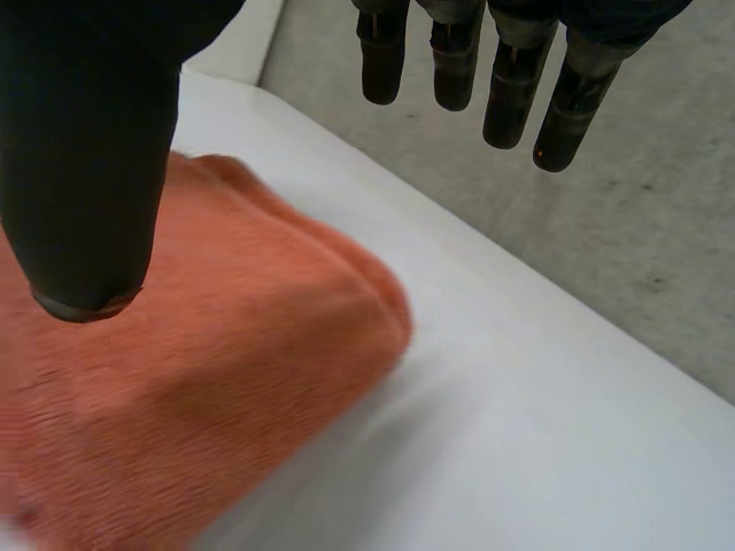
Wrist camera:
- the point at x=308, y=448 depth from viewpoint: 21.1 centimetres
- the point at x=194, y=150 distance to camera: 45.4 centimetres
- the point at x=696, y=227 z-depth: 53.5 centimetres
